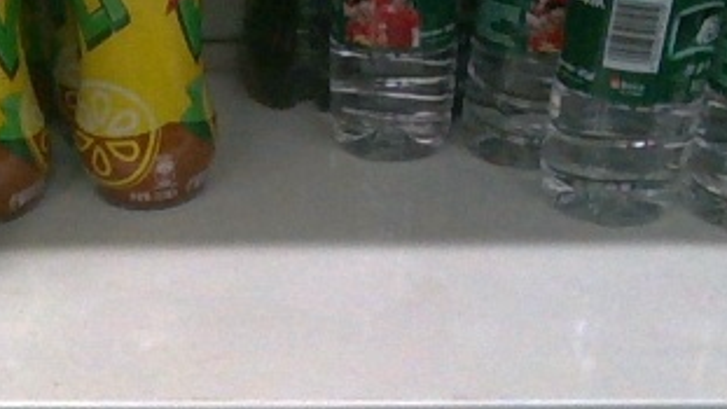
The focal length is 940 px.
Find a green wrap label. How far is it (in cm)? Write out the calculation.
Position in the image: (639, 29)
Endpoints: (568, 29), (714, 44)
Apparent size = √((714 − 568)² + (44 − 29)²) = 147 px
Actual size ≈ 5.9 cm
Depth = focal length × actual size ÷ apparent size = 940 × 5.9 ÷ 147 = 37.7 cm
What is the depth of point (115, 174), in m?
0.43
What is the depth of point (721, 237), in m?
0.42
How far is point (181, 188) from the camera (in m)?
0.44
